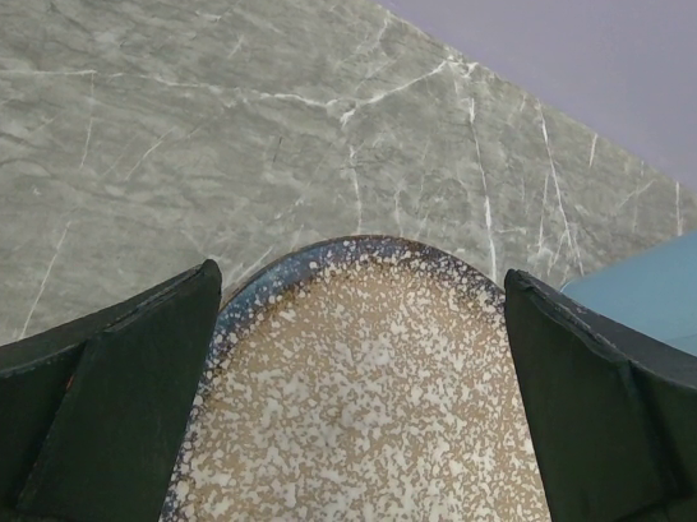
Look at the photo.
Ignoring sideways offset, the speckled plate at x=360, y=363 is ahead of the fingertips along the gripper's pointing direction by four centimetres.
